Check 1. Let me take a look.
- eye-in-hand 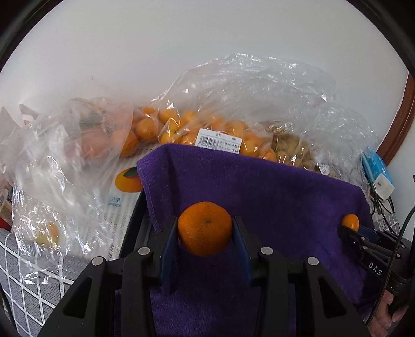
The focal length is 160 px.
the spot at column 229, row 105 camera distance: 21 cm.
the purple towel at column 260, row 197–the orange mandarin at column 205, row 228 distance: 10 cm.
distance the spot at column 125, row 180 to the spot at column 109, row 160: 4 cm.
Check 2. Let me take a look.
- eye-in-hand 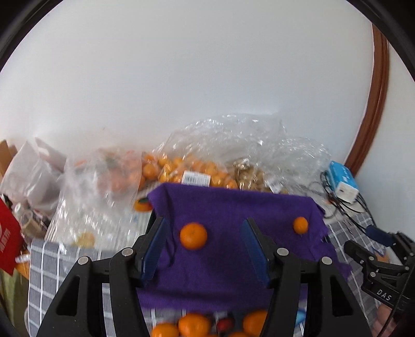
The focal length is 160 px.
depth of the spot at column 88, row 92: 27 cm.
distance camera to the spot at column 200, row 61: 27 cm.
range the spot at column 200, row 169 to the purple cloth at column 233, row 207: 10 cm.
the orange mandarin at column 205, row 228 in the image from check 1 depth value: 10 cm.
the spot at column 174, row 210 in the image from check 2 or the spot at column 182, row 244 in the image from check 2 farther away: The spot at column 174, row 210 in the image from check 2.
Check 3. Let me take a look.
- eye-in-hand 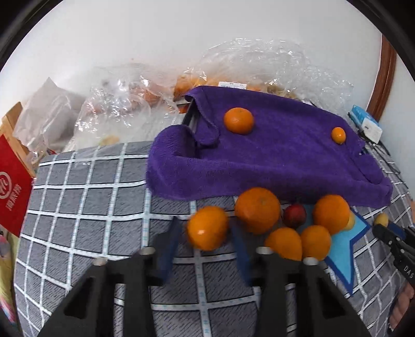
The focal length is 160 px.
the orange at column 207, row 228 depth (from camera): 11 cm.
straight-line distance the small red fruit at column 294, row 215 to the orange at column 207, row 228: 8 cm.
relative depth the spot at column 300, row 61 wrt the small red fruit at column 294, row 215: 15 cm.
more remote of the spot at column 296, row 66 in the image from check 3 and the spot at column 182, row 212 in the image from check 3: The spot at column 296, row 66 in the image from check 3.
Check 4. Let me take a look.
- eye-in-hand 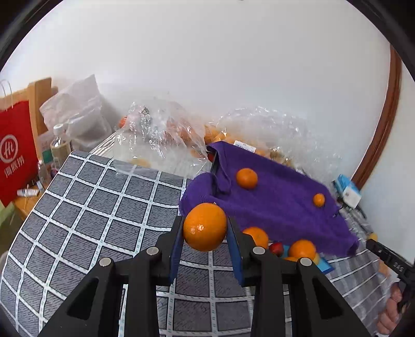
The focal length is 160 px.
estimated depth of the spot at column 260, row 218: 19 cm.
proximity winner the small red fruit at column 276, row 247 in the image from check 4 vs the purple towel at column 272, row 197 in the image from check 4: The small red fruit.
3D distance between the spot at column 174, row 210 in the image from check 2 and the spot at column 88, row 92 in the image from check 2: 35 cm.
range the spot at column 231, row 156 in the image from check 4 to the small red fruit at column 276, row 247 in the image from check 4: 22 cm.
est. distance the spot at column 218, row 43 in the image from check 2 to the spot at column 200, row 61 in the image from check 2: 6 cm.
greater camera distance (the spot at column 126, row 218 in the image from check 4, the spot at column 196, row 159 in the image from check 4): The spot at column 196, row 159 in the image from check 4.
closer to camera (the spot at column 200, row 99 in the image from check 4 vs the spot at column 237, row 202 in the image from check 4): The spot at column 237, row 202 in the image from check 4.
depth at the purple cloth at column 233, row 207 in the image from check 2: 30 cm.
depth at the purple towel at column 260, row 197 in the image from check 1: 18 cm.
